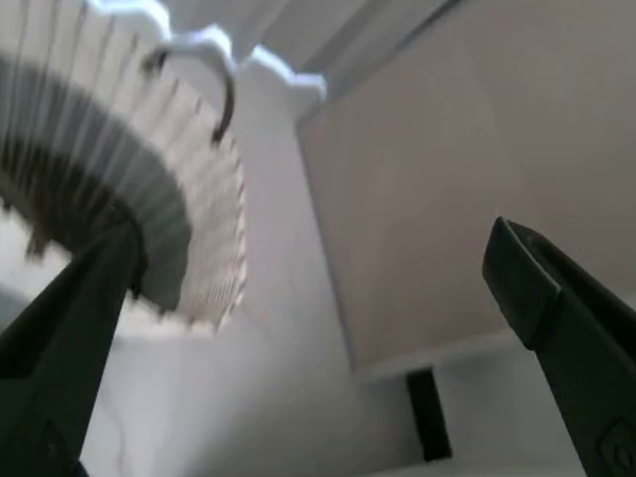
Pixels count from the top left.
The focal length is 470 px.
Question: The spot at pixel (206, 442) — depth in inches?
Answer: About 36.3 inches

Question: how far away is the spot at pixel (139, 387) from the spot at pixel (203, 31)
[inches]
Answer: About 39.3 inches

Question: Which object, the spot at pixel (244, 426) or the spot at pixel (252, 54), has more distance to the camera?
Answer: The spot at pixel (252, 54)

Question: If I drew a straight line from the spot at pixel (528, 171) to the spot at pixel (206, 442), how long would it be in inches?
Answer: About 34.3 inches

